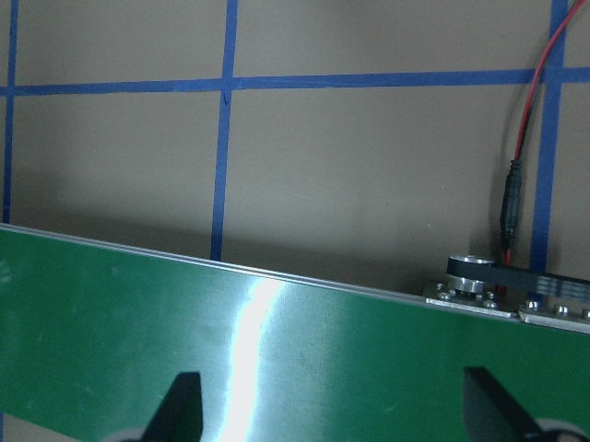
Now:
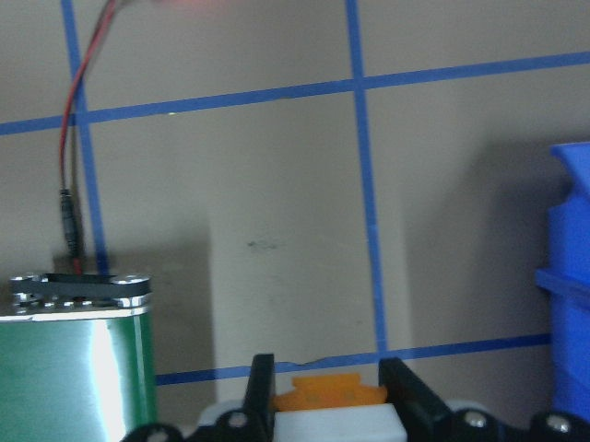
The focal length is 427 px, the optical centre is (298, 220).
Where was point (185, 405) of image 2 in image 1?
out of view
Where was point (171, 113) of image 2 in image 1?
out of view
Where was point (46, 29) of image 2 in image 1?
out of view
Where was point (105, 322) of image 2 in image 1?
out of view
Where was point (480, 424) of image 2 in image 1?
on the gripper
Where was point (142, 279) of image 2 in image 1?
out of view
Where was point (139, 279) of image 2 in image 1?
out of view
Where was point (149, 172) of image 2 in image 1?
out of view
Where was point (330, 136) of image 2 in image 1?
out of view
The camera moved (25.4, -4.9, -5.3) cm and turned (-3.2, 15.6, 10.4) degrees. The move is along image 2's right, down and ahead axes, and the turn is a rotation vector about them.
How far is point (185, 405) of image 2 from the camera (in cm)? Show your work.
In image 1: out of view, so can't triangulate
Depth ~ 39.0 cm
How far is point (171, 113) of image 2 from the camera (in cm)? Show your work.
In image 1: out of view, so can't triangulate
Depth ~ 36.4 cm
